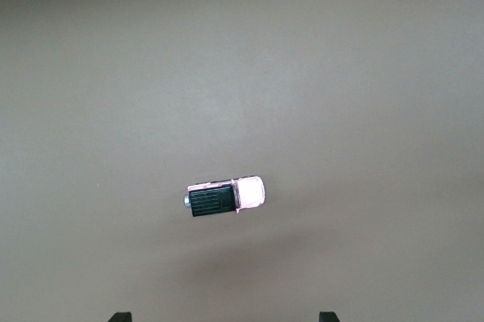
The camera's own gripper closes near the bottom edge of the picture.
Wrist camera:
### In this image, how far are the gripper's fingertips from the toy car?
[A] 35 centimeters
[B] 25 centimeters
A

